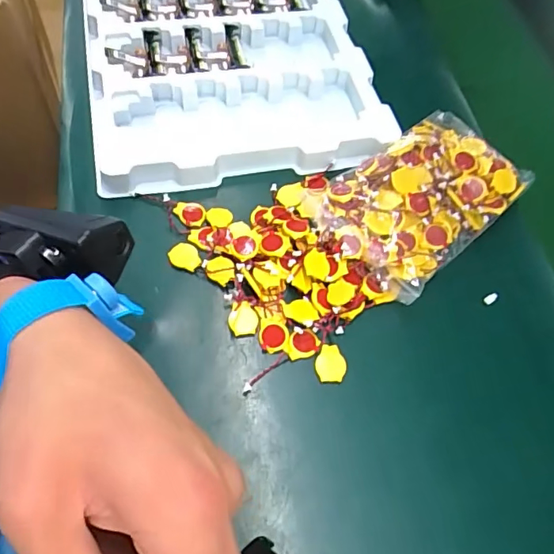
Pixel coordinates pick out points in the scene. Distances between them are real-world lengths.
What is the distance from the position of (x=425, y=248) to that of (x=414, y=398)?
106mm

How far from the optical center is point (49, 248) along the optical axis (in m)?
0.230

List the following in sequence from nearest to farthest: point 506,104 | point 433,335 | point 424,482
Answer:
1. point 424,482
2. point 433,335
3. point 506,104

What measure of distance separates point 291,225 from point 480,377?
169mm

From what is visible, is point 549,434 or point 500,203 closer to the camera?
point 549,434

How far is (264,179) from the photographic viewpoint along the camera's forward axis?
0.408 meters

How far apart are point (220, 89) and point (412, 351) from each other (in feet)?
0.894

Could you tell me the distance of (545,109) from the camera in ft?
2.078

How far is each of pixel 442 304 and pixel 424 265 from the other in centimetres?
3.0

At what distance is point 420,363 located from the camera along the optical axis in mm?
346

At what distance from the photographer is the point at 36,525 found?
0.142 metres

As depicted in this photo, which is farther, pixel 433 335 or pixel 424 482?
pixel 433 335

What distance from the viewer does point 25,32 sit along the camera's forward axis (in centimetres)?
43.1

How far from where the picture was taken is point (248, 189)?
1.328 ft

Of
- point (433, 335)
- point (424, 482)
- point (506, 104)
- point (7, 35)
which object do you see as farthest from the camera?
point (506, 104)

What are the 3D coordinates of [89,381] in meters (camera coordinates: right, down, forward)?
(-0.063, 0.035, 0.168)

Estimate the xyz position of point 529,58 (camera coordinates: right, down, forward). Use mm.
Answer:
(300, -259, 597)

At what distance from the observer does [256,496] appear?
28.9cm

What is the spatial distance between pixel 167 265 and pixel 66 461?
0.734 feet

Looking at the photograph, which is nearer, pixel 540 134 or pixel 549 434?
pixel 549 434

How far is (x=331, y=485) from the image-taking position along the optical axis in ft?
0.997

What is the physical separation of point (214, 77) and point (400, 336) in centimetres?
26.9

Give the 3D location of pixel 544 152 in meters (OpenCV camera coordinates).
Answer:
(0.354, -0.165, 0.664)
